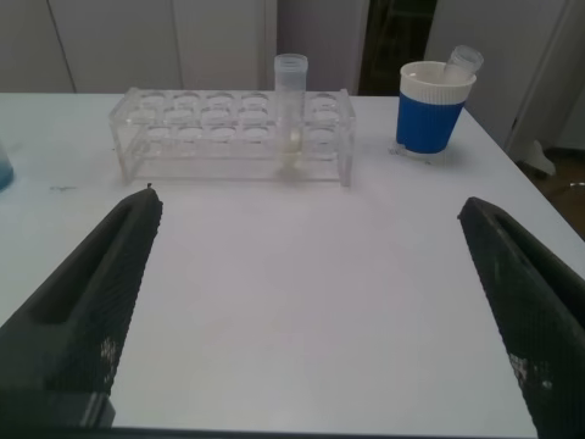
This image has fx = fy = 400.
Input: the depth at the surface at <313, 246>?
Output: 0.34m
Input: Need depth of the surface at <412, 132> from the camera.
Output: 0.45m
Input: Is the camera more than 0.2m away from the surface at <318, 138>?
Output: yes
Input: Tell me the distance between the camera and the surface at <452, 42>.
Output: 1.47m
